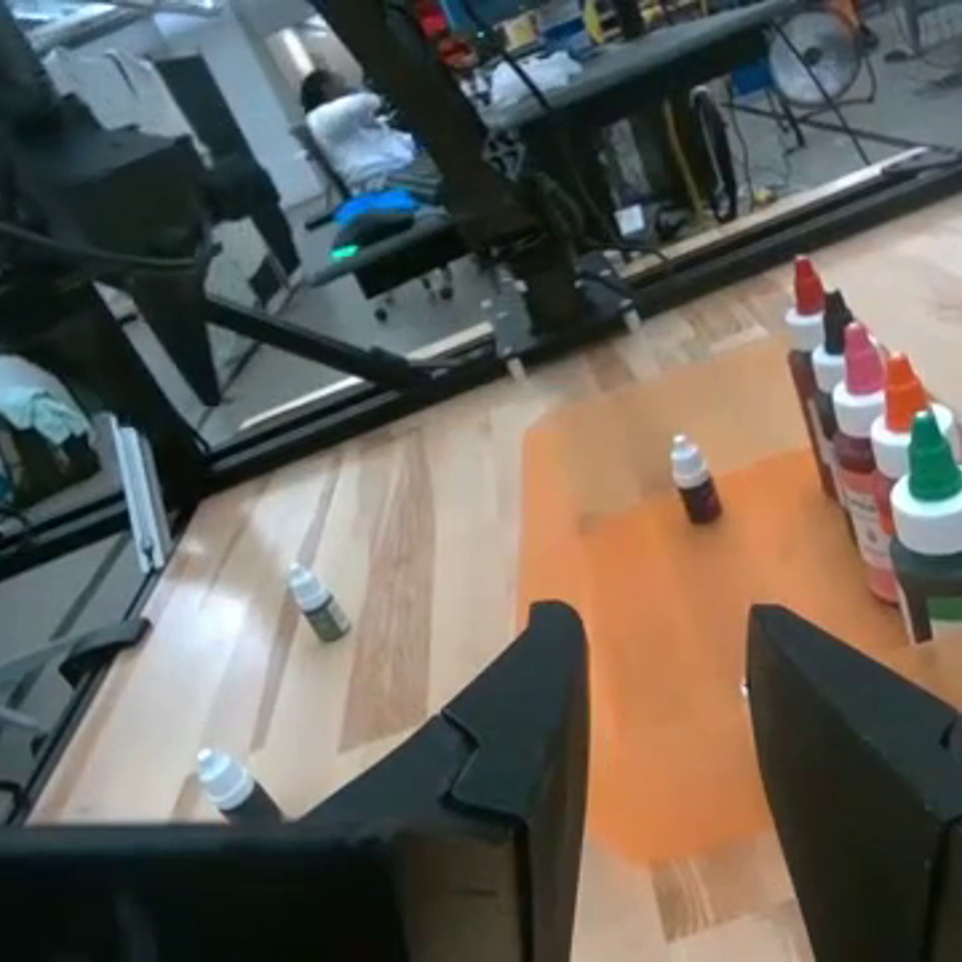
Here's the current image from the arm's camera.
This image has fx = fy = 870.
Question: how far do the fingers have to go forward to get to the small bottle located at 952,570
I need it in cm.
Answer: About 12.9 cm.

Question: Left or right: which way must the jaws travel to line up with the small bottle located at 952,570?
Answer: Right.

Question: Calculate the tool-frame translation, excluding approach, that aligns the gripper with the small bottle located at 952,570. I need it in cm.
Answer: 9.5 cm right, 5.4 cm down.

